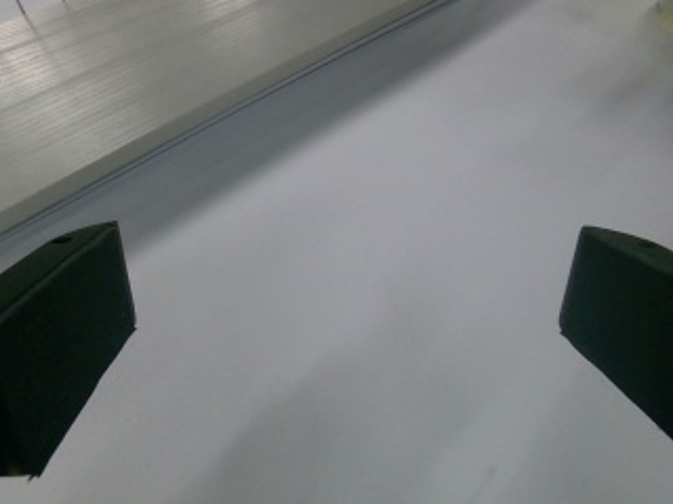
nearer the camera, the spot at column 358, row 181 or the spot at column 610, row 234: spot at column 610, row 234
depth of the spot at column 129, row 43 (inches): 10.0
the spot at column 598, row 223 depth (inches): 8.2
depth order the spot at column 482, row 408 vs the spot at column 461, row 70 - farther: spot at column 461, row 70
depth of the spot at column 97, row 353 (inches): 3.1
